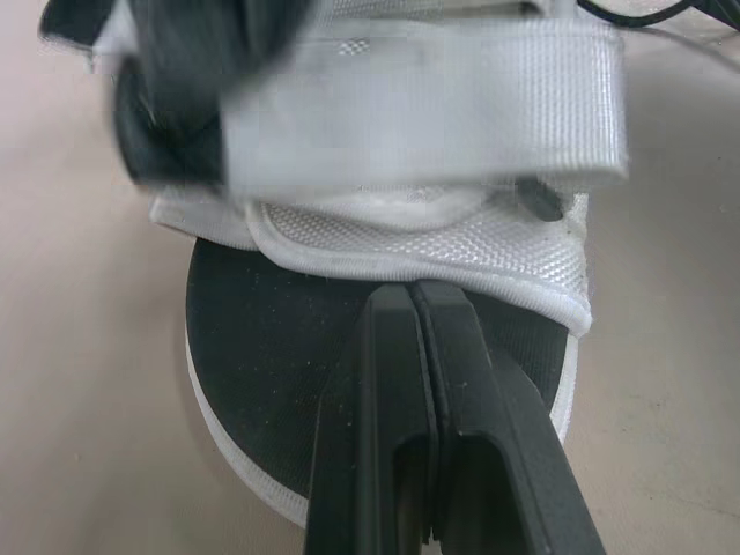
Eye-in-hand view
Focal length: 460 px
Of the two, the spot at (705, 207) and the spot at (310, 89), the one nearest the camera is the spot at (310, 89).
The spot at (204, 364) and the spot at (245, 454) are 23 mm apart.
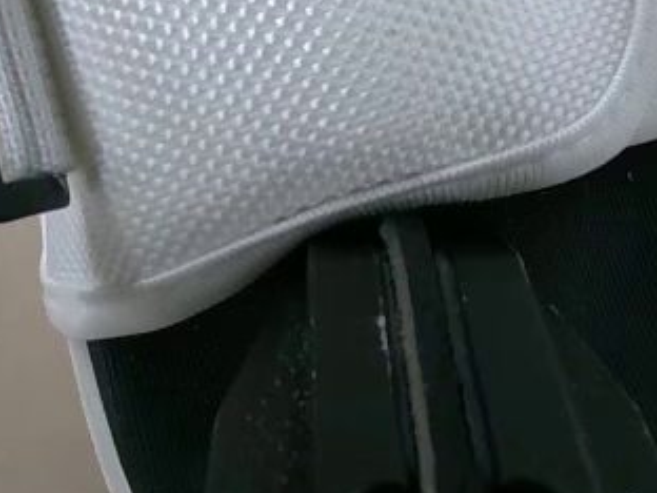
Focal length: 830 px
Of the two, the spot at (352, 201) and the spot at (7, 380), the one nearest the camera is the spot at (352, 201).
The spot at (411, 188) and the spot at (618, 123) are 21 mm apart.
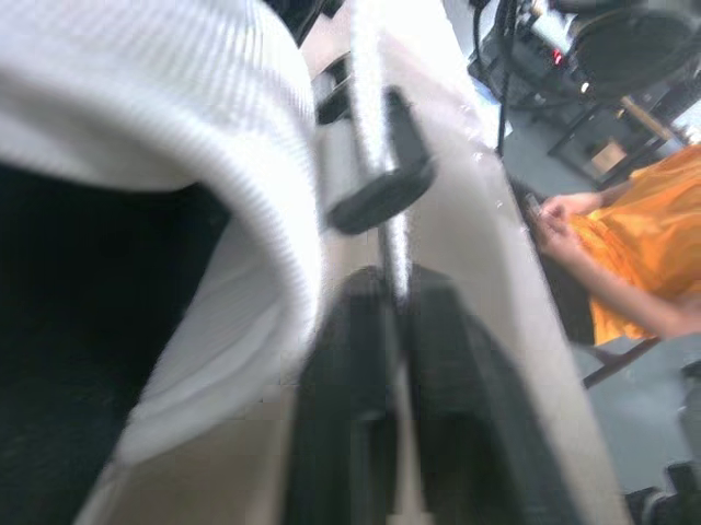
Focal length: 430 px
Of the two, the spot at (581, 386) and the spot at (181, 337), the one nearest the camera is the spot at (181, 337).
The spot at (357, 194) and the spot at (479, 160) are 229 mm apart.
